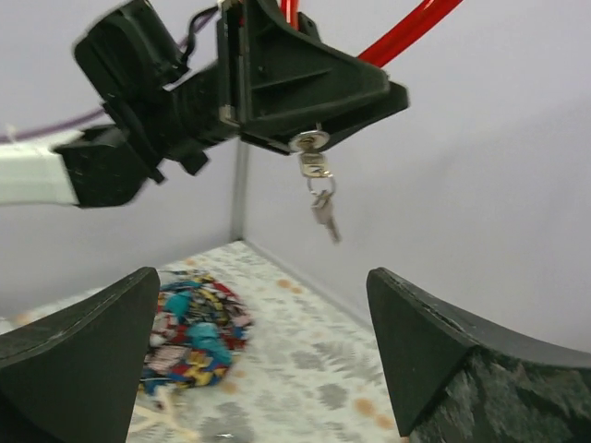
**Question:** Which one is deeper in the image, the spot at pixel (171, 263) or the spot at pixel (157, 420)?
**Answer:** The spot at pixel (171, 263) sits farther back.

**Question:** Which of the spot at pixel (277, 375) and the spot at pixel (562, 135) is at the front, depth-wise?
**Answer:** The spot at pixel (562, 135), I think.

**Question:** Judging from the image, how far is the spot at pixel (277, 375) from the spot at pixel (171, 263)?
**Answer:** I get 45.3 cm.

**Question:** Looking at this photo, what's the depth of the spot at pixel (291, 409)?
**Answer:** 70.4 cm.

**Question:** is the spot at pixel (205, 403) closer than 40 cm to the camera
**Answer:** Nope.

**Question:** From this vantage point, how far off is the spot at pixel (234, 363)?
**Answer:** It's about 77.8 cm away.

